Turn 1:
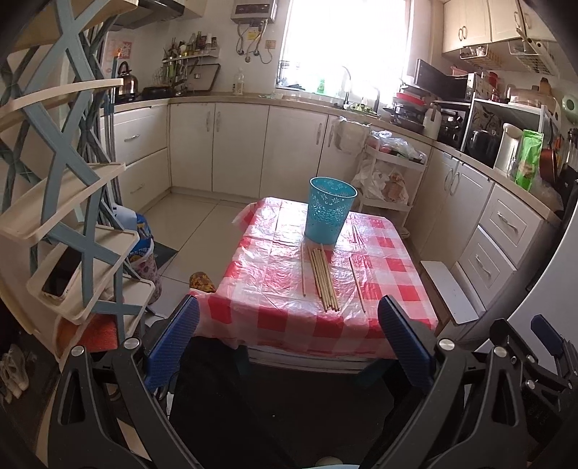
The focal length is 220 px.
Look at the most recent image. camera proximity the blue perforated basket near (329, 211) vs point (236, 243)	the blue perforated basket near (329, 211)
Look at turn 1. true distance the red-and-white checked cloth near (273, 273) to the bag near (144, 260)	21.4 in
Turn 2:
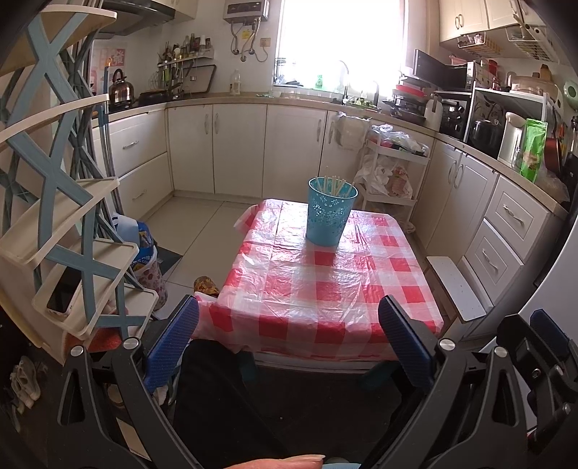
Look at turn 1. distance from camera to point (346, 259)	23.0 in
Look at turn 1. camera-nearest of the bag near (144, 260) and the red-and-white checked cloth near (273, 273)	the red-and-white checked cloth
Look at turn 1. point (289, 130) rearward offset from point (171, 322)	48.6 in
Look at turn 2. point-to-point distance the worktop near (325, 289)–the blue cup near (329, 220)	7.0 in
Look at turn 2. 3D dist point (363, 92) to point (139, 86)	79.2 in
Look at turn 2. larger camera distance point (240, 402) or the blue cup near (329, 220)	the blue cup near (329, 220)
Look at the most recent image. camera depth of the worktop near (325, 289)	19.0 in
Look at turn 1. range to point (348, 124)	44.1 in
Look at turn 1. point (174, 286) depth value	36.5 in
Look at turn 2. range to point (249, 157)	56.3 in
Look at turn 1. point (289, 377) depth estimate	26.2 in
